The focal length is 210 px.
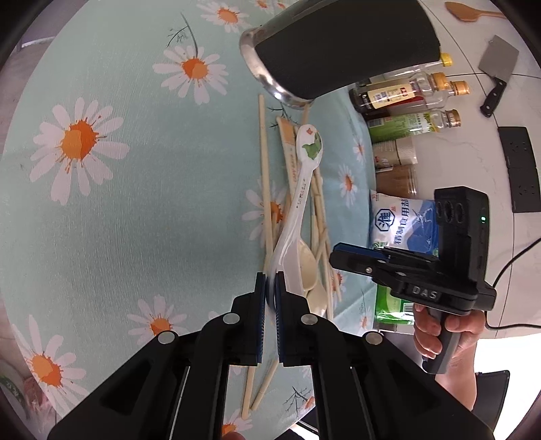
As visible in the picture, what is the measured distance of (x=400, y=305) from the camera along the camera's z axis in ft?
1.093

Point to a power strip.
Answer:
[518, 166]

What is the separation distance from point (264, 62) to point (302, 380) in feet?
1.111

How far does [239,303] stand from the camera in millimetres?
93

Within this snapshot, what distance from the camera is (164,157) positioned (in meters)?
0.107

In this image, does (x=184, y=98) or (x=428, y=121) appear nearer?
(x=184, y=98)

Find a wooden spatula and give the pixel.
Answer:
(470,13)

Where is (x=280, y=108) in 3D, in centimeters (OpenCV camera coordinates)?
(0.8, -11.6, 18.1)

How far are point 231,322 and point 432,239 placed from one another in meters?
0.372

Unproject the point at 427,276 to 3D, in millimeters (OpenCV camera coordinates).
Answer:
(125, 39, 130)

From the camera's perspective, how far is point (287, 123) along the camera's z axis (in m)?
0.178

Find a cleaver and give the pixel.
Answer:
(495, 72)

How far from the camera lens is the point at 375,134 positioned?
346mm

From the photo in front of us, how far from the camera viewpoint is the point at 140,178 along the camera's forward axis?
0.319 ft

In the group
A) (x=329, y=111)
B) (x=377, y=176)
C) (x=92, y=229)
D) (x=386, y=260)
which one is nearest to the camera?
(x=92, y=229)

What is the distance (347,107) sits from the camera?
303 millimetres

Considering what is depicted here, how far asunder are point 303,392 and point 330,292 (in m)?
0.135

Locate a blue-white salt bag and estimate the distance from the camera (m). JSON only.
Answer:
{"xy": [402, 223], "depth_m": 0.310}

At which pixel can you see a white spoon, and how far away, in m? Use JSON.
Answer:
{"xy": [301, 190], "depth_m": 0.134}

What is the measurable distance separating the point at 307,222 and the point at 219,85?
147 millimetres

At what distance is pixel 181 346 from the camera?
0.219 ft
